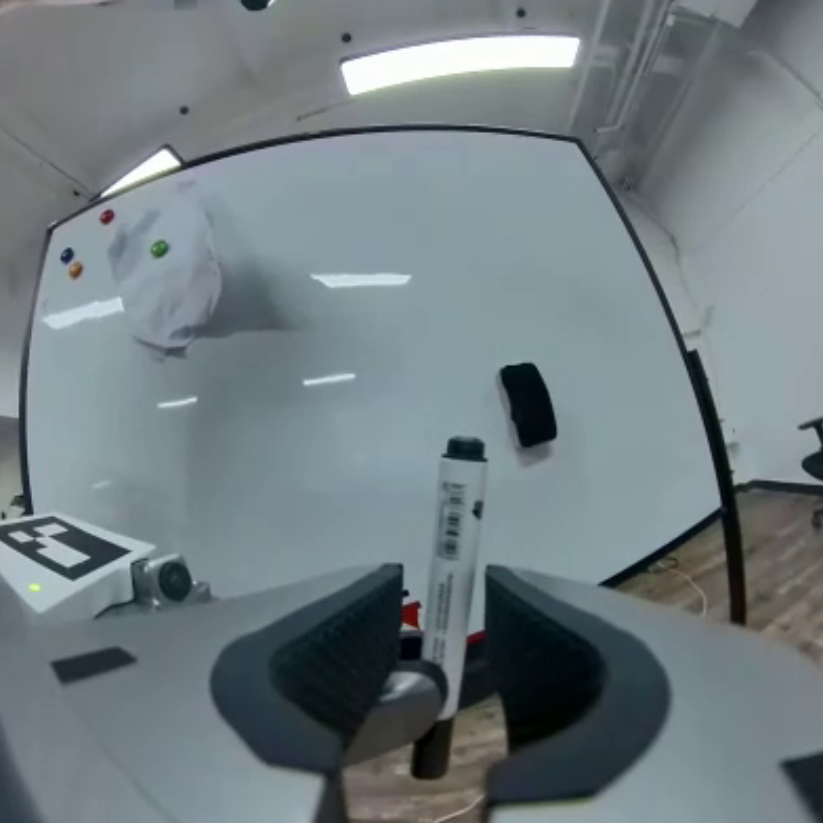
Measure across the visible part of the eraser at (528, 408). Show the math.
Real span ~ 11.7 cm
Opposite edges: (515, 365), (540, 449)
Apparent span = sqrt((540 - 515)**2 + (449 - 365)**2) = 88 px
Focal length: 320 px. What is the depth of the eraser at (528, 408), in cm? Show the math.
Distance = focal length * real span / apparent span = 320 * 11.7 / 88 = 42.5 cm
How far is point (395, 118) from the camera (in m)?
1.737
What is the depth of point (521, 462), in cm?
42.7
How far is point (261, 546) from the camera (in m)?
0.343
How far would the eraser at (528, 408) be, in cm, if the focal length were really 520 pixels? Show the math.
Distance = focal length * real span / apparent span = 520 * 11.7 / 88 = 69.1 cm
